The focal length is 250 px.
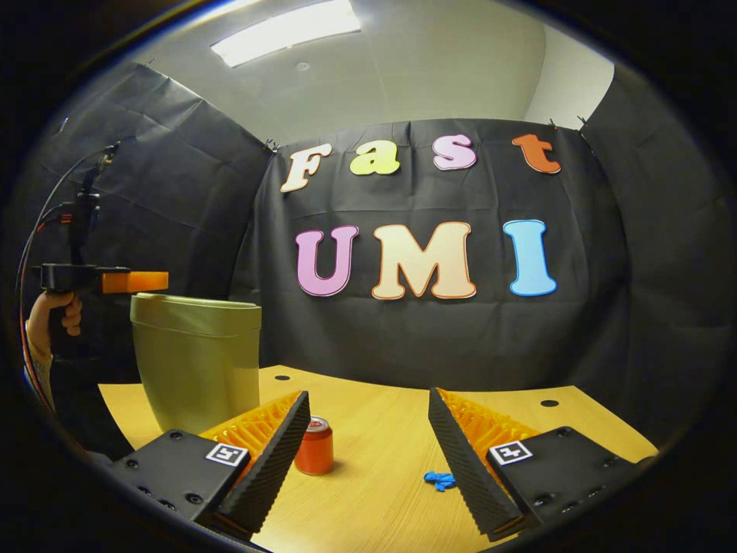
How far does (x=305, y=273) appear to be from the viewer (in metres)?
1.029

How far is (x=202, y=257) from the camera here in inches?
37.84

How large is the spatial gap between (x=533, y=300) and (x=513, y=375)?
279 mm

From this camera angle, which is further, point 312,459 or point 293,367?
point 293,367

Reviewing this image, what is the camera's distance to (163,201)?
71.9 cm

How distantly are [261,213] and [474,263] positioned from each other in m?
1.039

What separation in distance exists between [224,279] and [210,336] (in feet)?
3.061

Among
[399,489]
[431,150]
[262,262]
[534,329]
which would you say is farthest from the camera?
[262,262]

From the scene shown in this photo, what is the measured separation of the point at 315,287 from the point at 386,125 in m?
0.971

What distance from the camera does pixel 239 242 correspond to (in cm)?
116.8

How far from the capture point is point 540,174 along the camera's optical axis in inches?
29.26

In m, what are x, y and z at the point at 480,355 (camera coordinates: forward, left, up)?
(0.710, -0.359, -0.274)

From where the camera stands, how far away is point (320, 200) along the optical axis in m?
1.084

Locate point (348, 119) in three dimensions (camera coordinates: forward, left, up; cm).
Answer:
(120.1, 10.9, 104.7)

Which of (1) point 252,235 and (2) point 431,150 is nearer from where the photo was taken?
(2) point 431,150

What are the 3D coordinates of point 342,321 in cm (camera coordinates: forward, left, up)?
(92.3, 9.8, -18.7)

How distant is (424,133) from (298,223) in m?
0.761

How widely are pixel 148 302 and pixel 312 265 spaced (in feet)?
2.566

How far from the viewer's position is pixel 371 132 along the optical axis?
108.1 centimetres

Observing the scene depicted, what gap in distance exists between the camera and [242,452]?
2.28 inches

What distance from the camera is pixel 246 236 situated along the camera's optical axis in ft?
3.844

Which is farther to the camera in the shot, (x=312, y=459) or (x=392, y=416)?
(x=392, y=416)

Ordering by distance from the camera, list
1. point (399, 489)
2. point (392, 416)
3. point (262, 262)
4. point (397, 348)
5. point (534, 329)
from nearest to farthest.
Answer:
point (399, 489) → point (392, 416) → point (534, 329) → point (397, 348) → point (262, 262)
